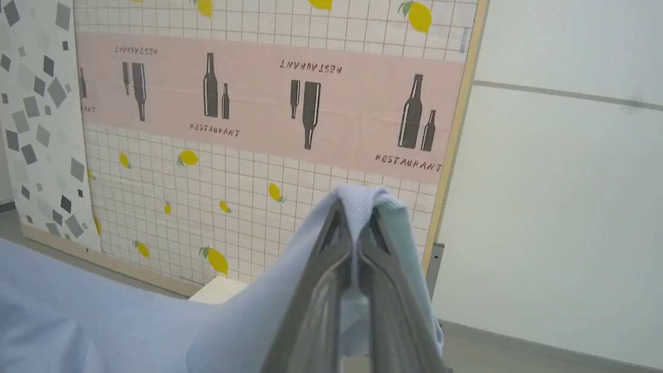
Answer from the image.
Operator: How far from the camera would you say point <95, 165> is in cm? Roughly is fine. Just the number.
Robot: 111
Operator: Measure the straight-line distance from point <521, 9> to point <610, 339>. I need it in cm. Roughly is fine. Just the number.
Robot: 107
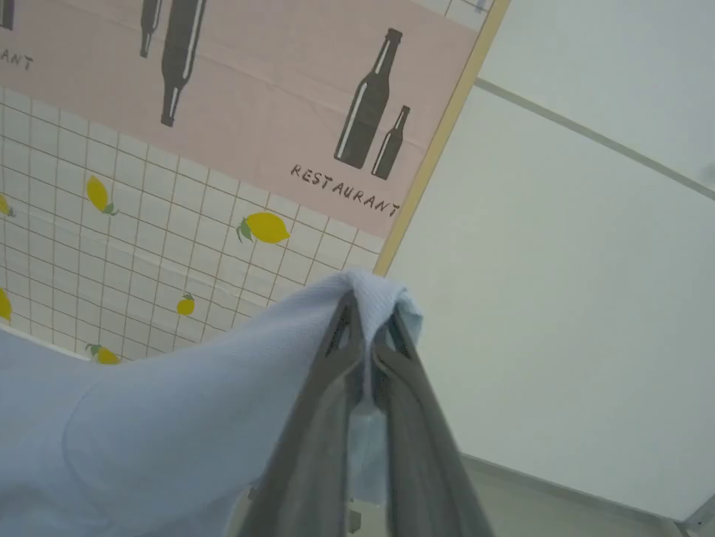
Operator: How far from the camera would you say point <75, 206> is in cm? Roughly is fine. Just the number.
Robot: 60
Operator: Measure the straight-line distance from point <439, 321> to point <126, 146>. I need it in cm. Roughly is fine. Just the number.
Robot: 69
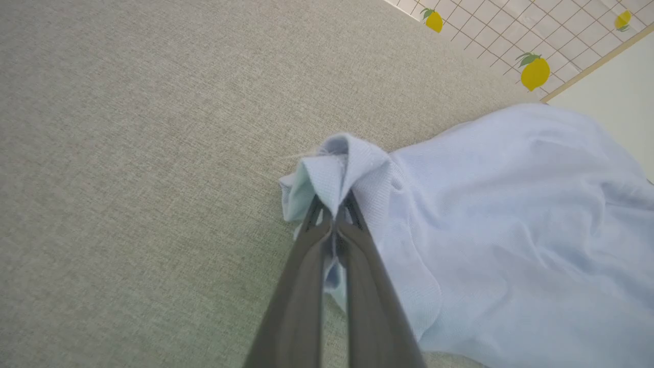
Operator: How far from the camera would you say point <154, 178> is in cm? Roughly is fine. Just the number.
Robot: 14
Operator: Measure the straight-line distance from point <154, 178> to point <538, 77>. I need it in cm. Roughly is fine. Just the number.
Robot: 98
